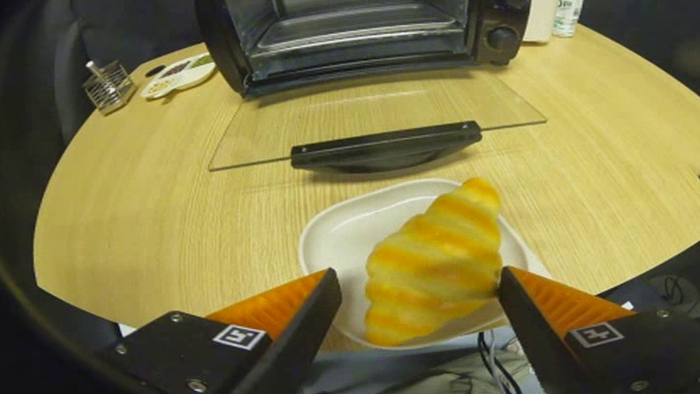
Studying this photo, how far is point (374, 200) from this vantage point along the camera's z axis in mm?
257

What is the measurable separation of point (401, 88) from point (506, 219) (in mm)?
228

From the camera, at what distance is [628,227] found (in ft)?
0.633

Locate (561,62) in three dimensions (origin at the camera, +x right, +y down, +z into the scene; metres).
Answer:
(0.321, -0.242, 0.360)

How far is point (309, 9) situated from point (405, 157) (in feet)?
1.415

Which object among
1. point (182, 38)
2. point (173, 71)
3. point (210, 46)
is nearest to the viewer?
point (210, 46)

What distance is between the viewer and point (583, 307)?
8.9 cm

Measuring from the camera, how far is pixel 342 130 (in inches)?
12.91

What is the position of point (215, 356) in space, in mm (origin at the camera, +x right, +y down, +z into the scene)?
(-44, 55, 75)

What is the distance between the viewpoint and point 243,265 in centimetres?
25.3

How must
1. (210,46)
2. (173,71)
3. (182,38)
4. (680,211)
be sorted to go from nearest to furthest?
(680,211) → (210,46) → (173,71) → (182,38)

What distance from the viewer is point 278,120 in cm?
36.1

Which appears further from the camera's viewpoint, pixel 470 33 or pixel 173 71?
pixel 173 71

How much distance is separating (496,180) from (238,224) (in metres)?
0.241

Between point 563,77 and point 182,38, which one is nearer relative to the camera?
point 563,77

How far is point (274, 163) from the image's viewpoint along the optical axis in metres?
0.318

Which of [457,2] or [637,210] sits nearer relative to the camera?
[637,210]

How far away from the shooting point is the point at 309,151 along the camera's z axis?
24.7 cm

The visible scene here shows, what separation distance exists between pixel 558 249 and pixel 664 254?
0.117 meters

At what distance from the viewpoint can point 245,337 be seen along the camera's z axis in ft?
0.292

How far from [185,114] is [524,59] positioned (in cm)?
53.4

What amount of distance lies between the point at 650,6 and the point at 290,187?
4.919 ft

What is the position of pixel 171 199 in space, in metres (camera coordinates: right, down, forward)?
(-0.209, 0.008, 0.318)
